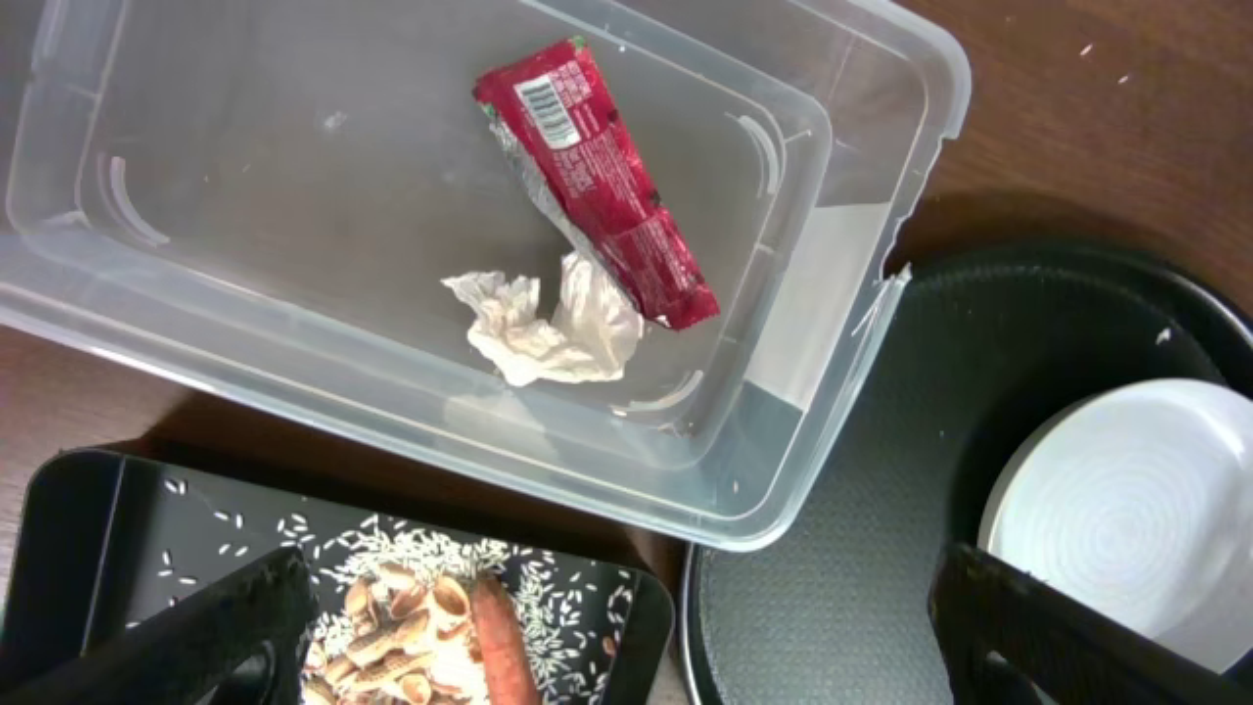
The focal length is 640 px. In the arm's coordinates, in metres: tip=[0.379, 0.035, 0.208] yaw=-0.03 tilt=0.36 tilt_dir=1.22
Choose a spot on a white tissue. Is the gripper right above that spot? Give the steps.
White tissue: pixel (572, 351)
Going straight down, the gripper lands at: (575, 383)
Gap right in the image ≈ -0.001 m
Gap up in the image ≈ 0.013 m
Image right, in the arm's axes = (cos(yaw), sin(yaw)) = (cos(-0.03), sin(-0.03)) = (1.000, -0.030)
Image up, in the arm's axes = (-sin(yaw), cos(yaw)) = (0.030, 1.000)
Move = gap right · image right + gap up · image up = -0.001 · (1.000, -0.030) + 0.013 · (0.030, 1.000) = (-0.001, 0.013) m
Target = tip + move = (0.379, 0.035) + (-0.001, 0.013) = (0.378, 0.048) m
Length of the move = √((-0.001)² + 0.013²) = 0.013 m
Lined up (within 0.02 m)? 0.013 < 0.02, so yes
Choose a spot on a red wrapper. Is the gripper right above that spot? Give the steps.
Red wrapper: pixel (545, 98)
Going straight down, the gripper lands at: (575, 383)
Gap right in the image ≈ -0.013 m
Gap up in the image ≈ 0.121 m
Image right, in the arm's axes = (cos(yaw), sin(yaw)) = (cos(-0.03), sin(-0.03)) = (1.000, -0.030)
Image up, in the arm's axes = (-sin(yaw), cos(yaw)) = (0.030, 1.000)
Move = gap right · image right + gap up · image up = -0.013 · (1.000, -0.030) + 0.121 · (0.030, 1.000) = (-0.009, 0.121) m
Target = tip + move = (0.379, 0.035) + (-0.009, 0.121) = (0.370, 0.156) m
Length of the move = √((-0.009)² + 0.121²) = 0.121 m
Lined up (within 0.02 m)? 0.121 ≥ 0.02, so no
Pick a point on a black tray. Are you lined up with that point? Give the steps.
Black tray: pixel (120, 508)
Going straight down, the gripper lands at: (575, 383)
Gap right in the image ≈ -0.207 m
Gap up in the image ≈ -0.063 m
Image right, in the arm's axes = (cos(yaw), sin(yaw)) = (cos(-0.03), sin(-0.03)) = (1.000, -0.030)
Image up, in the arm's axes = (-sin(yaw), cos(yaw)) = (0.030, 1.000)
Move = gap right · image right + gap up · image up = -0.207 · (1.000, -0.030) + (-0.063) · (0.030, 1.000) = (-0.209, -0.057) m
Target = tip + move = (0.379, 0.035) + (-0.209, -0.057) = (0.170, -0.022) m
Length of the move = √((-0.209)² + (-0.057)²) = 0.217 m
Lined up (within 0.02 m)? 0.217 ≥ 0.02, so no
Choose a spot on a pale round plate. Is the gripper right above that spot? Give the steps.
Pale round plate: pixel (1120, 506)
Going straight down, the gripper lands at: (575, 383)
Gap right in the image ≈ 0.307 m
Gap up in the image ≈ -0.078 m
Image right, in the arm's axes = (cos(yaw), sin(yaw)) = (cos(-0.03), sin(-0.03)) = (1.000, -0.030)
Image up, in the arm's axes = (-sin(yaw), cos(yaw)) = (0.030, 1.000)
Move = gap right · image right + gap up · image up = 0.307 · (1.000, -0.030) + (-0.078) · (0.030, 1.000) = (0.305, -0.087) m
Target = tip + move = (0.379, 0.035) + (0.305, -0.087) = (0.684, -0.052) m
Length of the move = √(0.305² + (-0.087)²) = 0.317 m
Lined up (within 0.02 m)? 0.317 ≥ 0.02, so no
